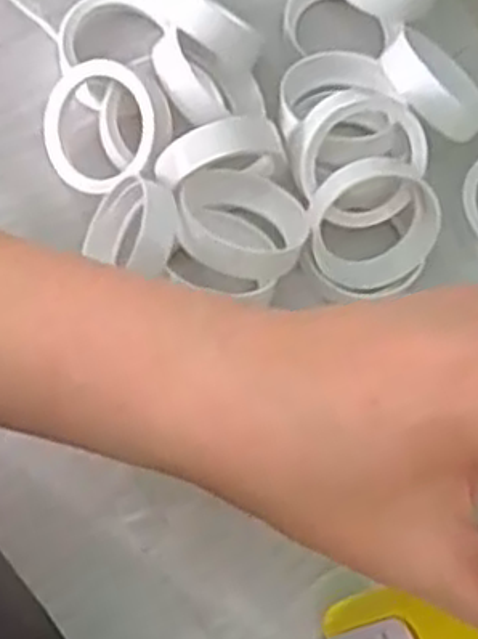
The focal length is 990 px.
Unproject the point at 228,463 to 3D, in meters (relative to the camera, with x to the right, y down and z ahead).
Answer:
(-0.003, 0.036, 0.247)

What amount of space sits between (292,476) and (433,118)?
22.5cm

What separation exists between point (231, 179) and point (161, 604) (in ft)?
0.579

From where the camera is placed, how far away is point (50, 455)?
1.270ft

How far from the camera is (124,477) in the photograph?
0.387m

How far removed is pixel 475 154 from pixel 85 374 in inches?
9.22

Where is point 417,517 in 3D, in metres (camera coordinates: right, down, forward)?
(0.045, 0.049, 0.243)

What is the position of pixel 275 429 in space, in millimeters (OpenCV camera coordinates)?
(9, 27, 240)

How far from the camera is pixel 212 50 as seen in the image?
42.9 centimetres

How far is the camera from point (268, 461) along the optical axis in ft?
0.792

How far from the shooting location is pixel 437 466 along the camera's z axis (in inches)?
9.13

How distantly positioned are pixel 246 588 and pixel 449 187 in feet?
0.615

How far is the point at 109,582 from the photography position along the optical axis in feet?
1.218

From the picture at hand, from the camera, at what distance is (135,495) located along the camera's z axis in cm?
38.4

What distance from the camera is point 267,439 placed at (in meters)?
0.241

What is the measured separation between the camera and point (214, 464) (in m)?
0.250
